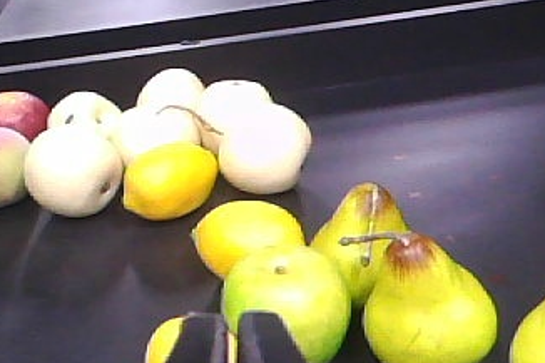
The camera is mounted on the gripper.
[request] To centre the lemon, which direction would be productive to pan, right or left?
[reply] left
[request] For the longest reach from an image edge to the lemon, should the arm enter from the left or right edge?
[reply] right
